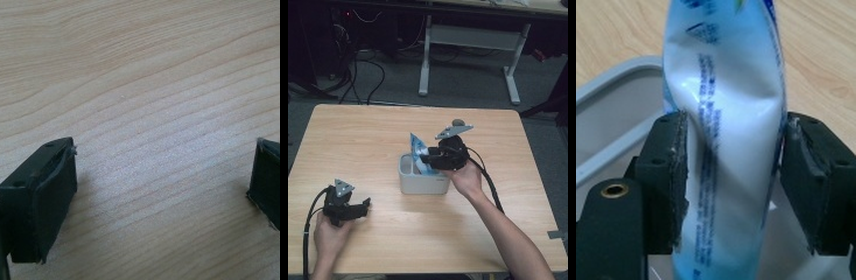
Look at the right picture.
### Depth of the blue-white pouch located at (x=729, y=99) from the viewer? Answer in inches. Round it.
~4 in.

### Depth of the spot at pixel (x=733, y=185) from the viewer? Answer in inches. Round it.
~4 in.

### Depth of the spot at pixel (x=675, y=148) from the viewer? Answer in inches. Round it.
~3 in.

